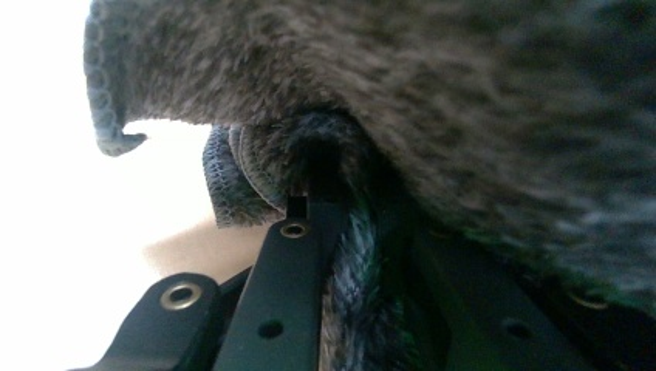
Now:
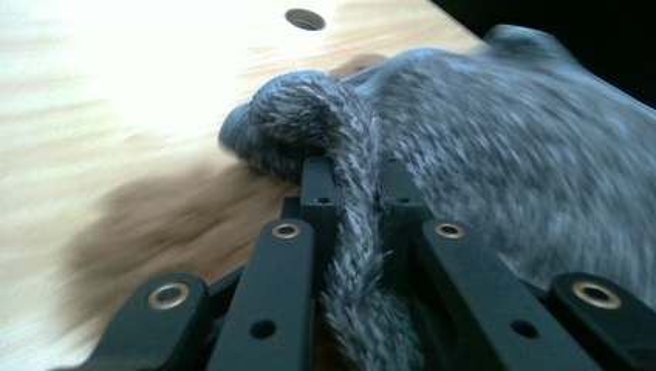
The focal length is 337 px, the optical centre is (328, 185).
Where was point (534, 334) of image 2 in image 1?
on the gripper
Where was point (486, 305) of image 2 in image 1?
on the gripper
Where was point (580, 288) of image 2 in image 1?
on the gripper
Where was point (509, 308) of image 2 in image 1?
on the gripper
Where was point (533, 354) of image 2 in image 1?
on the gripper
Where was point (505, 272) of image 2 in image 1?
on the gripper
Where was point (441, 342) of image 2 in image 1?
on the gripper
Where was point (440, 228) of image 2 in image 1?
on the gripper
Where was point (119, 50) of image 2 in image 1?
out of view
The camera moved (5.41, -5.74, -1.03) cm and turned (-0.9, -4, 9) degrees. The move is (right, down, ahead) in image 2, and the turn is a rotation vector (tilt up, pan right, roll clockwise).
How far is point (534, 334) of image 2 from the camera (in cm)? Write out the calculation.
Match in image 1: it moves with the camera, so can't triangulate
Depth: about 5.0 cm
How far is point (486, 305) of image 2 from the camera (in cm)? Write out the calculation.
Match in image 1: it moves with the camera, so can't triangulate
Depth: about 5.5 cm
